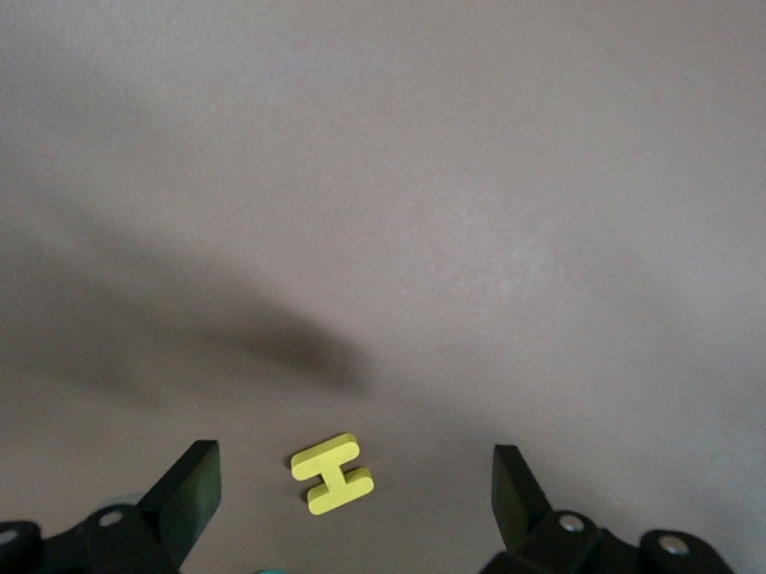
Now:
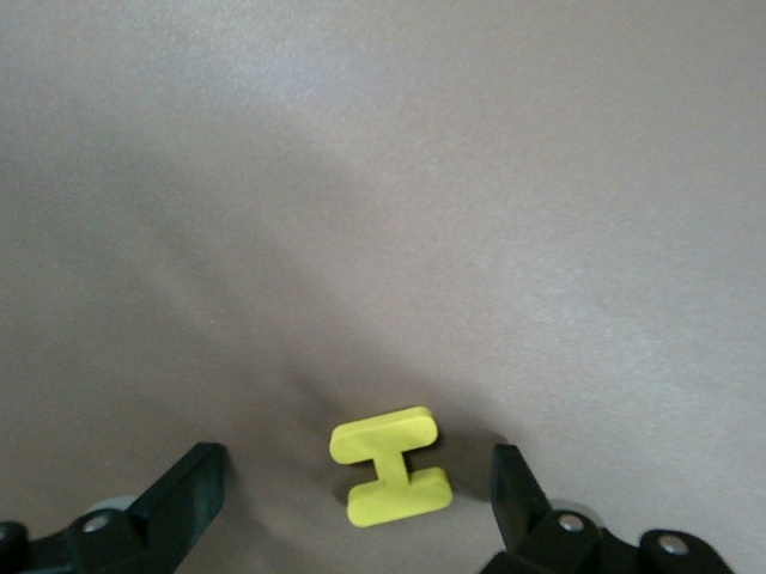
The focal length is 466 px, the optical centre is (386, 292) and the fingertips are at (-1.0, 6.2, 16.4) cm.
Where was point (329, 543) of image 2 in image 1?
[297, 526]
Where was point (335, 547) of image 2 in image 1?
[303, 528]
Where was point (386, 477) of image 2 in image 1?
[330, 482]
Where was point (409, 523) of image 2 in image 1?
[349, 506]
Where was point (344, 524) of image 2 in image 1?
[306, 514]
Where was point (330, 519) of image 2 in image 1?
[297, 513]
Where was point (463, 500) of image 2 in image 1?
[381, 485]
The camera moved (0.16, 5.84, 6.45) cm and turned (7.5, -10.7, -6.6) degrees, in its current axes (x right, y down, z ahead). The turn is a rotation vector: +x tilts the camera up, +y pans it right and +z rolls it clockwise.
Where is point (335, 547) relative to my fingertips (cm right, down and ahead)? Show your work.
In image 1: (303, 528)
Lens distortion: small
Corrected for the turn = (303, 528) rotated by (-7.5, 10.7, 6.6) degrees = (356, 597)
Parallax in y = 597 - 547 = 50 px
Pixels from centre = 597 - 292 = 305 px
Depth = (focal length * move down - pixels from centre * move ahead) / parallax = (466 * 5.84 - 305 * 6.45) / 50 = (2721.44 - 1967.25) / 50 = 754.19 / 50 = 15.1 cm
Right of the camera = (x - centre x) * depth / focal length = (335 - 386) * 15.1 / 466 = -1.7 cm
Down from the camera = (y - centre y) * depth / focal length = (547 - 292) * 15.1 / 466 = 8.3 cm
Offset = (right, down, depth) - fingertips = (-1.7, 8.3, 15.1) - (-1.0, 6.2, 16.4) = (-0.7, 2.1, -1.3) cm
Between the fingers? no
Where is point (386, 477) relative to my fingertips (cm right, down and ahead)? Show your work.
In image 1: (330, 482)
Lens distortion: small
Corrected for the turn = (330, 482) rotated by (-7.5, 10.7, 6.6) degrees = (390, 552)
Parallax in y = 552 - 477 = 75 px
Pixels from centre = 552 - 292 = 260 px
Depth = (focal length * move down - pixels from centre * move ahead) / parallax = (466 * 5.84 - 260 * 6.45) / 75 = (2721.44 - 1677) / 75 = 1044.44 / 75 = 13.9 cm
Right of the camera = (x - centre x) * depth / focal length = (386 - 386) * 13.9 / 466 = 0.0 cm
Down from the camera = (y - centre y) * depth / focal length = (477 - 292) * 13.9 / 466 = 5.5 cm
Offset = (right, down, depth) - fingertips = (0.0, 5.5, 13.9) - (-1.0, 6.2, 16.4) = (1.0, -0.7, -2.5) cm
Between the fingers? yes
